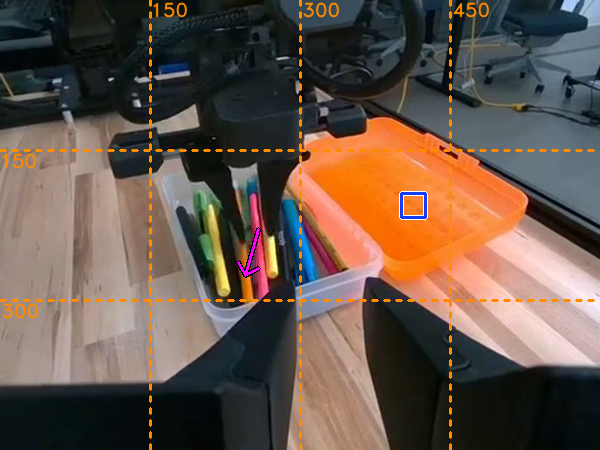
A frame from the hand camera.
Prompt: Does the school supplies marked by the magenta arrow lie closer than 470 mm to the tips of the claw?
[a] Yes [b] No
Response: [a]

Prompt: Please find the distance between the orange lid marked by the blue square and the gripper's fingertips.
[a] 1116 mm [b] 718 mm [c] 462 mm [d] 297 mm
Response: [d]

